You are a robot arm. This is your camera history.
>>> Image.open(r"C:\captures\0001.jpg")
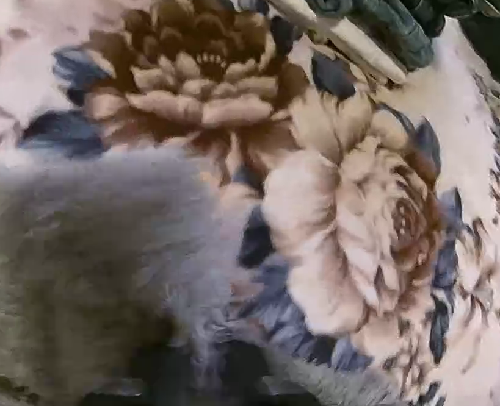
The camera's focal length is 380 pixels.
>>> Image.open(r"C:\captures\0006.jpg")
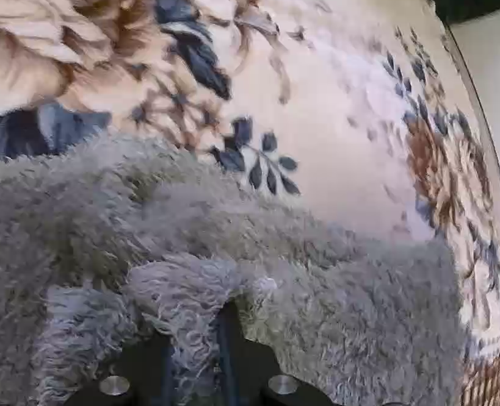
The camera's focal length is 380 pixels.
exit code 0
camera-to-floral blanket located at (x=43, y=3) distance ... 0.186 metres
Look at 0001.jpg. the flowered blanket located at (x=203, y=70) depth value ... 0.227 metres
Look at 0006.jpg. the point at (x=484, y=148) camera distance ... 0.618 metres
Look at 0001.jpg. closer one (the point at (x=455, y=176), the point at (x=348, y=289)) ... The point at (x=348, y=289)
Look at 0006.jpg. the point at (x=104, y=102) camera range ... 0.195 metres
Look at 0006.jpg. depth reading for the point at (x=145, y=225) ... 0.135 metres
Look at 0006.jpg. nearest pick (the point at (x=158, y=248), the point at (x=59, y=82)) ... The point at (x=158, y=248)
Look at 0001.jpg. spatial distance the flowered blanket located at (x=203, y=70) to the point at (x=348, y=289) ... 0.175 metres
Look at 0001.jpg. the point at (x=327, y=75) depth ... 0.279 metres
